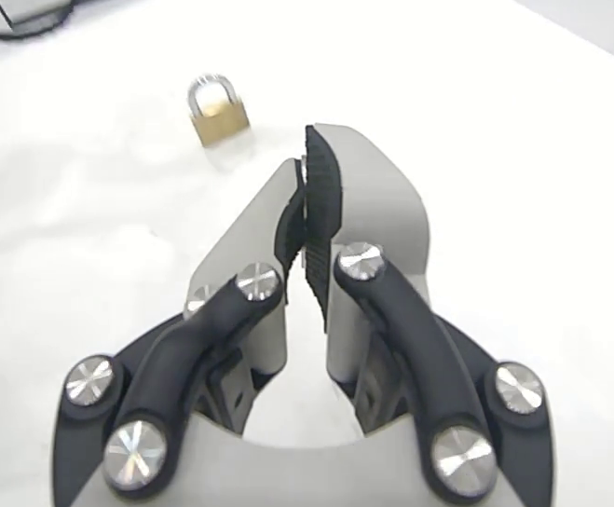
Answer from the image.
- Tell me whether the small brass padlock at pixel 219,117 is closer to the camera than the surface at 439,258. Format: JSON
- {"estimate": false}
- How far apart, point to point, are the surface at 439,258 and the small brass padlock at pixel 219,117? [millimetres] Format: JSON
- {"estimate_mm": 200}
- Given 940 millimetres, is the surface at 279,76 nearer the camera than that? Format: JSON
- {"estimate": true}
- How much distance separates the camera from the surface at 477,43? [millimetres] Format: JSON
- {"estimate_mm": 399}
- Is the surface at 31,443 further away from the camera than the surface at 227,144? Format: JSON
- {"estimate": false}
